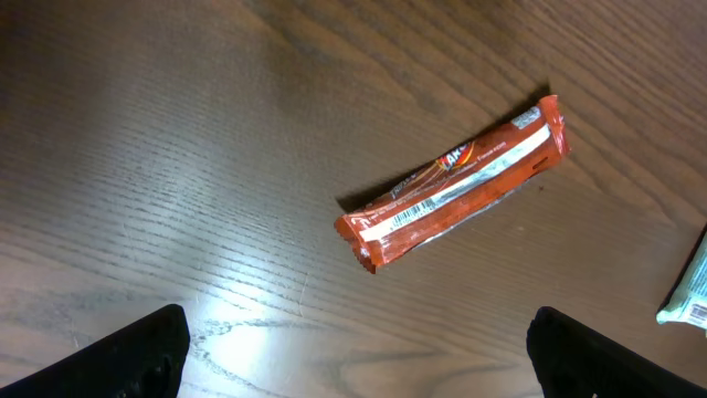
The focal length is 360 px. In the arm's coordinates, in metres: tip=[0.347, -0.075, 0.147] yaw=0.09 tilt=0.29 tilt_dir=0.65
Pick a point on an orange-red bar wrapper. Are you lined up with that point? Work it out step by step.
Orange-red bar wrapper: at (465, 181)
Going straight down, the gripper lands at: (297, 181)
Offset right in the picture ≈ 0.111 m
Offset up in the picture ≈ 0.001 m
Picture right, in the arm's axes = (cos(yaw), sin(yaw)) = (cos(0.09), sin(0.09)) = (0.996, 0.090)
Picture up, in the arm's axes = (-sin(yaw), cos(yaw)) = (-0.090, 0.996)
Move = offset right × picture right + offset up × picture up = 0.111 × (0.996, 0.090) + 0.001 × (-0.090, 0.996) = (0.110, 0.011) m
New position = tip + move = (0.347, -0.075) + (0.110, 0.011) = (0.457, -0.064) m
Length of the move = √(0.110² + 0.011²) = 0.111 m
Lined up (within 0.02 m)? 0.111 ≥ 0.02, so no
